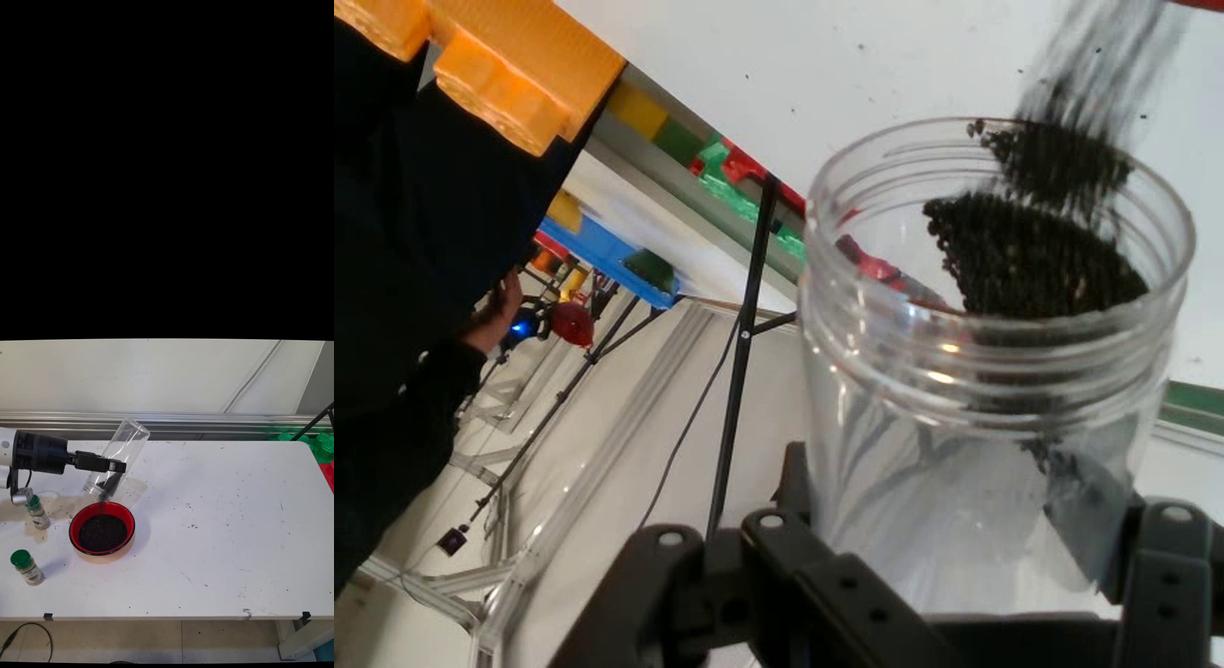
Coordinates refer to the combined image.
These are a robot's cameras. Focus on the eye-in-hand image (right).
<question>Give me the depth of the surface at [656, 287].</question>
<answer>Around 204.0 cm.</answer>
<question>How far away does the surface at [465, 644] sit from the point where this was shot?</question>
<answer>Roughly 297.3 cm.</answer>
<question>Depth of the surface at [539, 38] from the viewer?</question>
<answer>I'd say 75.3 cm.</answer>
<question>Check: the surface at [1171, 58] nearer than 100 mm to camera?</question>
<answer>no</answer>
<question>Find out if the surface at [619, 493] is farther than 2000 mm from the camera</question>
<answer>yes</answer>
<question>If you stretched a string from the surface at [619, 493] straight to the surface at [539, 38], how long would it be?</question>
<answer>About 219.5 cm.</answer>
